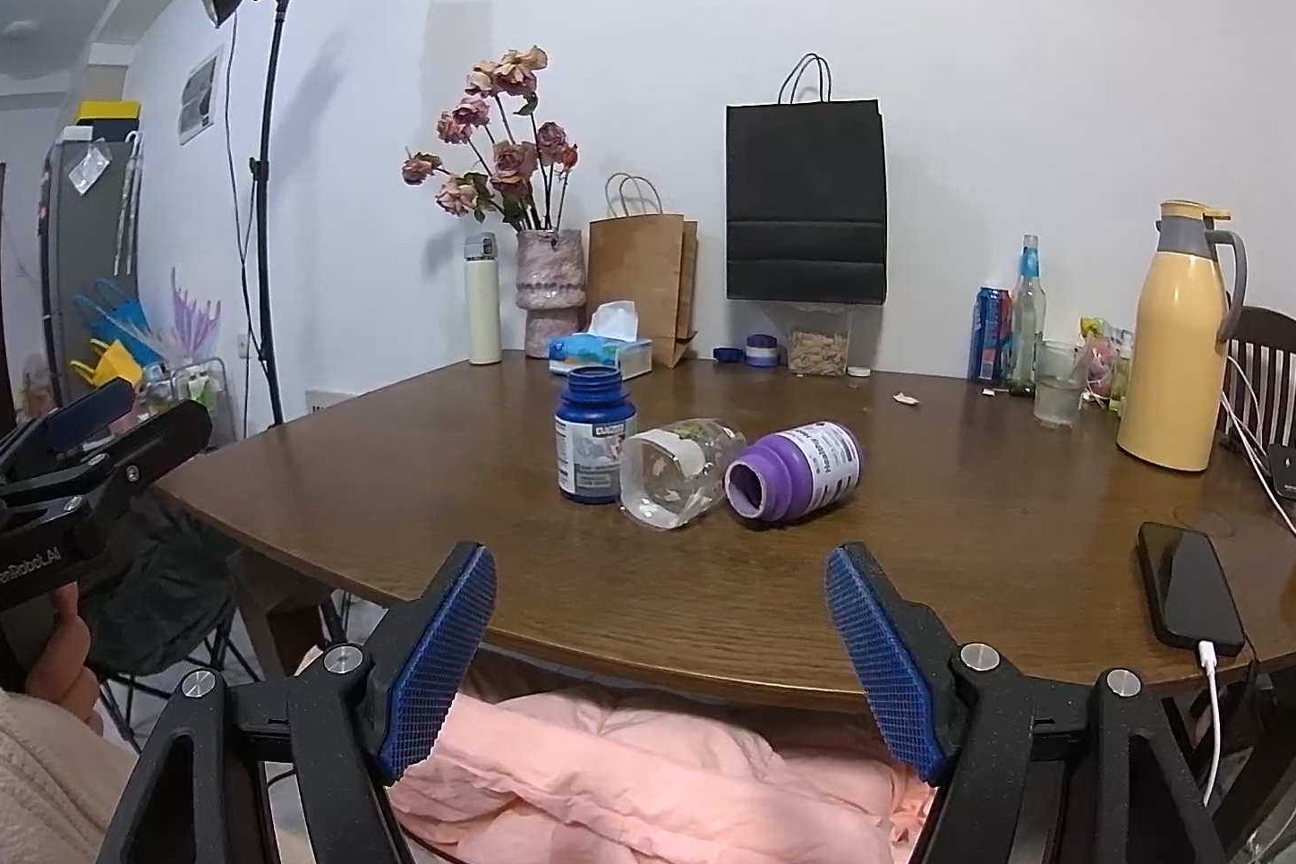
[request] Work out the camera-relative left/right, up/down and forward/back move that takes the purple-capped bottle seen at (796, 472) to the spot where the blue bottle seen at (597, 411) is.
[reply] 14.1 cm left, 4.1 cm up, 4.4 cm forward
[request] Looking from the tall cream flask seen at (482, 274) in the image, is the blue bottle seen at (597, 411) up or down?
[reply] down
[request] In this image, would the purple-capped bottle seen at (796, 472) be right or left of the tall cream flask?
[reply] right
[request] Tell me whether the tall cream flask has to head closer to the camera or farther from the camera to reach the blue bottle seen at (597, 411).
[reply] closer
